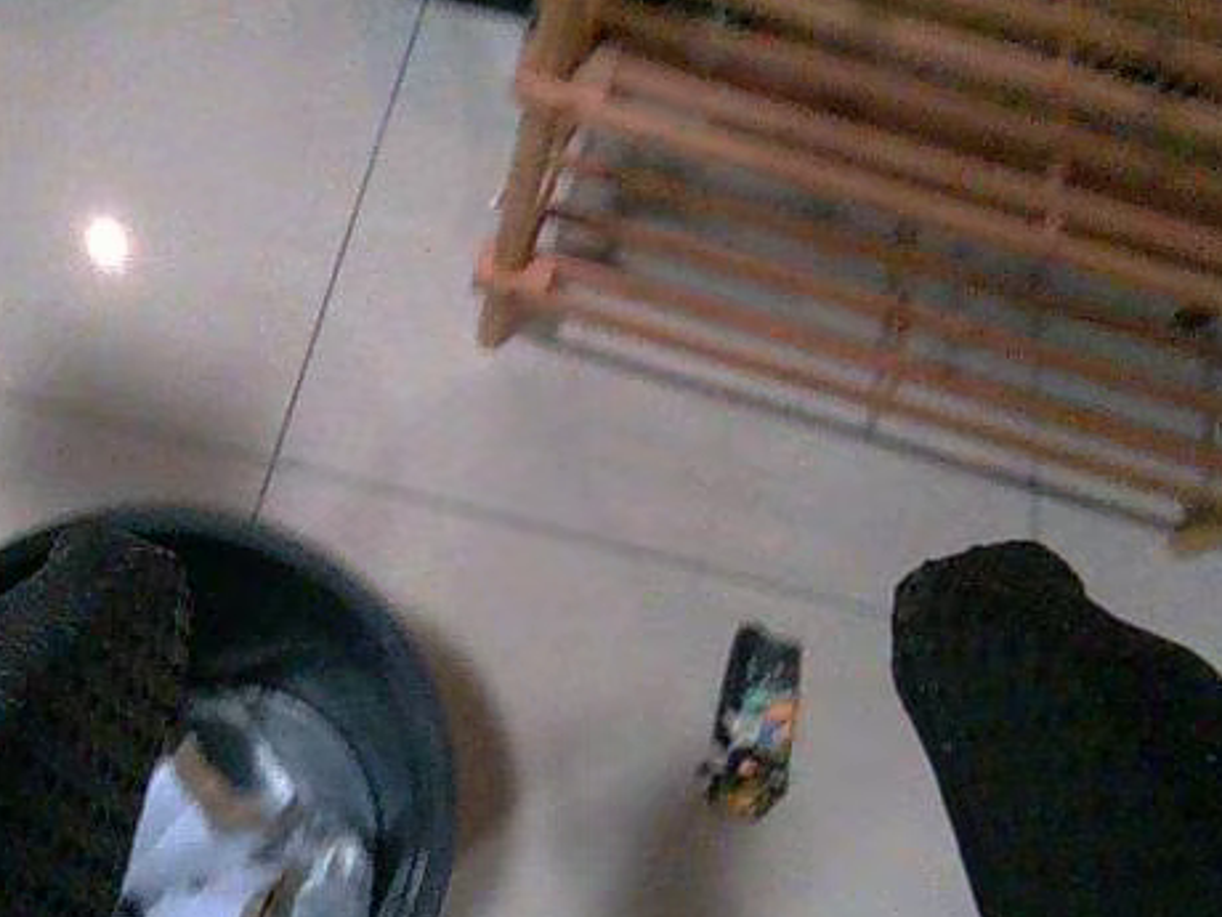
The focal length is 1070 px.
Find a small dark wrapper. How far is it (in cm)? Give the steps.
Position in the image: (758, 721)
Endpoints: (736, 811), (779, 635)
Size in pixels = √((779 − 736)² + (811 − 635)²) = 181 px
Physical size ≈ 11.6 cm
Depth = focal length × physical size / size in pixels = 1070 × 11.6 / 181 = 68.6 cm
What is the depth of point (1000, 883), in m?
0.084
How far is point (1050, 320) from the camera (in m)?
0.824
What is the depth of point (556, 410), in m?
0.766
